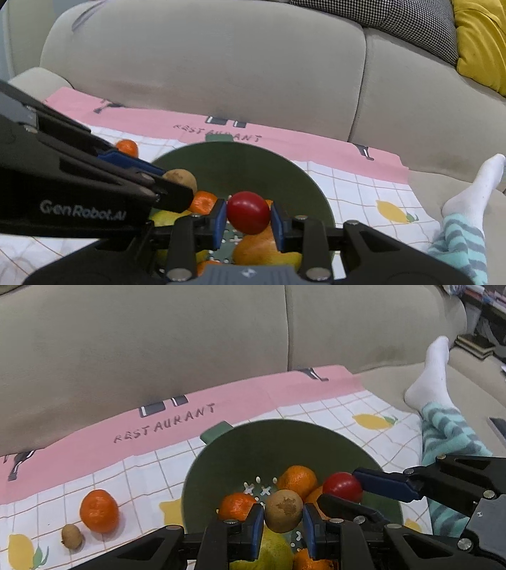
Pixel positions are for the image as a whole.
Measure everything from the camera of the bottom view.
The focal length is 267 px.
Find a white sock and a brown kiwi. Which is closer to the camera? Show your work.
White sock: pixel (432, 375), depth: about 50.8 cm
Brown kiwi: pixel (283, 510), depth: about 14.3 cm
Depths: 14.3 < 50.8
Closer: brown kiwi
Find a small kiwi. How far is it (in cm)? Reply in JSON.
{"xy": [72, 535], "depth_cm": 20.3}
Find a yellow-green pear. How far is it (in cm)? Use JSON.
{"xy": [265, 560], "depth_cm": 19.5}
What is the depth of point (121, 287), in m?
0.312
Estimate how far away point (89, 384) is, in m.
0.336
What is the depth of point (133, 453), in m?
0.321
